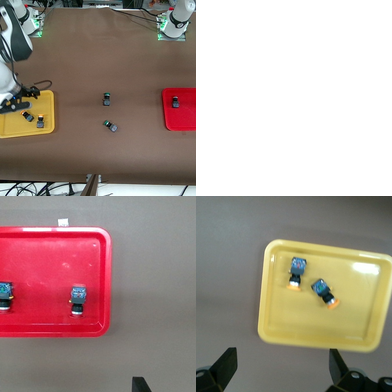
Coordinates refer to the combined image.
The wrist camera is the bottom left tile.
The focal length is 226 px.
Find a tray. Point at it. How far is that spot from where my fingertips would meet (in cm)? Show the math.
Where the fingertips would meet: pixel (66, 381), depth ~ 16.4 cm
Tray: pixel (43, 253), depth ~ 54.0 cm
Forward = object depth - fingertip depth = 54.0 - 16.4 = 37.6 cm
Right of the fingertips ~ -7.8 cm
Down from the fingertips ~ -16.7 cm
Distance = sqrt(forward**2 + right**2 + down**2) = sqrt(37.6**2 + (-7.8)**2 + (-16.7)**2) = 41.9 cm
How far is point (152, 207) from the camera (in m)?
0.523
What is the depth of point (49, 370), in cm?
60.2
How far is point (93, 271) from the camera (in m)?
0.550
